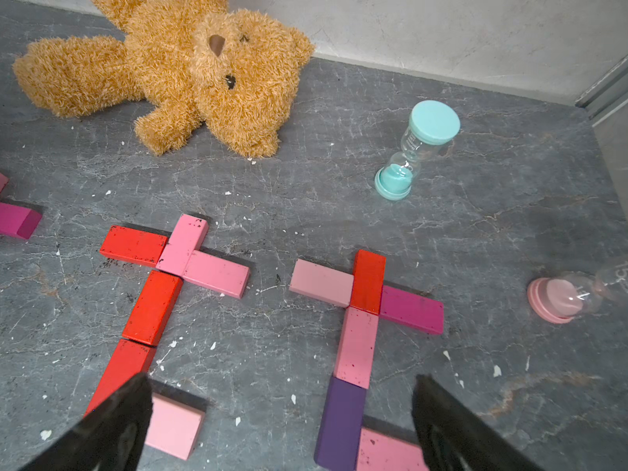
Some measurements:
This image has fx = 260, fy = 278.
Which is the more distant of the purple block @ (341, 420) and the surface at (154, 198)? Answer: the surface at (154, 198)
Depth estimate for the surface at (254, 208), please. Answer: 30.1 centimeters
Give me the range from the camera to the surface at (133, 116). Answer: 32.6 centimeters
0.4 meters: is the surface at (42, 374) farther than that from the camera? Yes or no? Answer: no
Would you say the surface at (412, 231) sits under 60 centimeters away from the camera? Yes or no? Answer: yes
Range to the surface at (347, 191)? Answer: 32.7 centimeters
